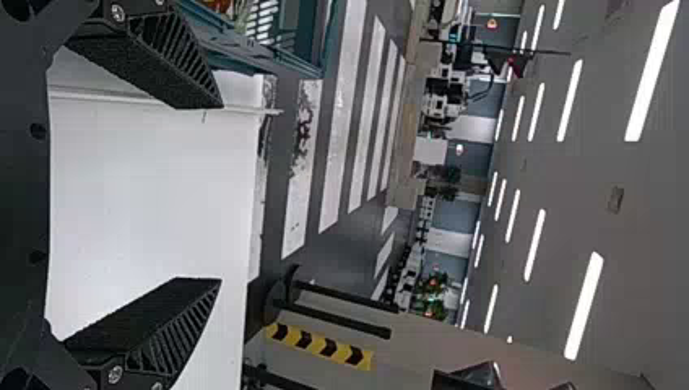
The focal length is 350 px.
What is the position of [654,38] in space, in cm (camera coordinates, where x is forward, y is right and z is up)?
(328.4, 290.3, 145.9)

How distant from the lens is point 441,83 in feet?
28.284

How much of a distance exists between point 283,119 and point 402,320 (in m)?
1.890

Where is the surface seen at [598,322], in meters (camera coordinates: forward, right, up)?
(3.318, 2.415, -1.231)

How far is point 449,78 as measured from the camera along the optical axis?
8.621 metres

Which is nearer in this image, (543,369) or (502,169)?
(543,369)

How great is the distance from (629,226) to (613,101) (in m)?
1.661

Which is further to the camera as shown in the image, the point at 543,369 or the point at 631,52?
the point at 631,52

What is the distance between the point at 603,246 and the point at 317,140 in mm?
3062

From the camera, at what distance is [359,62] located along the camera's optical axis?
11.696 feet

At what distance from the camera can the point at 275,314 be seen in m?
2.581

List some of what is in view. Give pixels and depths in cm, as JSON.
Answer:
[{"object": "ceiling", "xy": [634, 244], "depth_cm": 299.9}]

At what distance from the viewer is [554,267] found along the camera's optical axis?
15.645ft

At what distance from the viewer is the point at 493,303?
8.200 metres

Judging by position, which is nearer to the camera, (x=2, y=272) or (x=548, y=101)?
(x=2, y=272)

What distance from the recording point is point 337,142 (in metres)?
3.327

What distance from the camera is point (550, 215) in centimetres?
548.1

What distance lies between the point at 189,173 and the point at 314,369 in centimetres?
237.8
